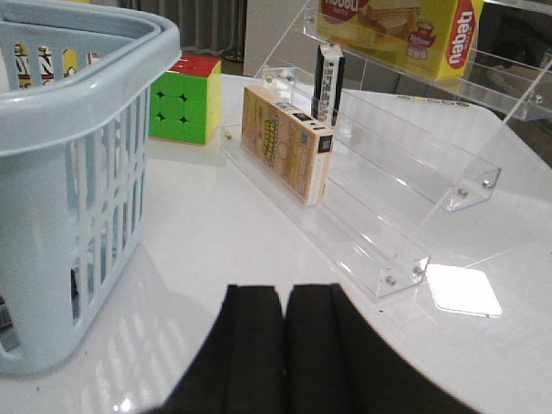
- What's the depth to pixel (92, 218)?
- Estimated at 10.5 in.
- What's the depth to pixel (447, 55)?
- Estimated at 16.0 in.
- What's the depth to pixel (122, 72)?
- Estimated at 8.7 in.
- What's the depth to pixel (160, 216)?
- Estimated at 17.4 in.
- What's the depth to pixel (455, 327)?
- Estimated at 14.0 in.
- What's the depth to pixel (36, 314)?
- Estimated at 9.7 in.
